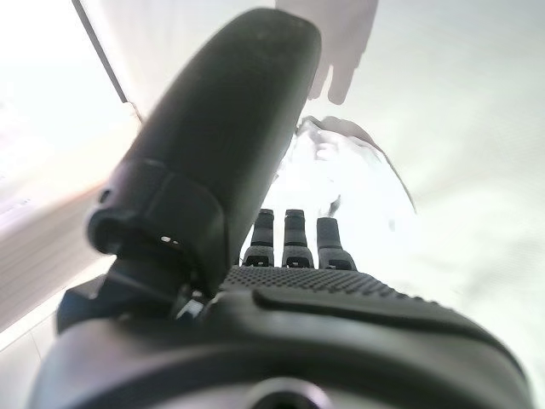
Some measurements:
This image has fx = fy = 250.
[request] Find the depth of the point at column 231, row 97. Tell me briefly.
[reply] Somewhere near 2.5 in.
[request] Find the depth of the white cloth at pixel column 358, row 162. Answer in a sentence.
[reply] It's roughly 12.2 in from the lens.
[request] As seen in the photo, which lies farther from the camera: the point at column 339, row 135 or the point at column 257, row 69? Answer in a sentence.
[reply] The point at column 339, row 135 is more distant.
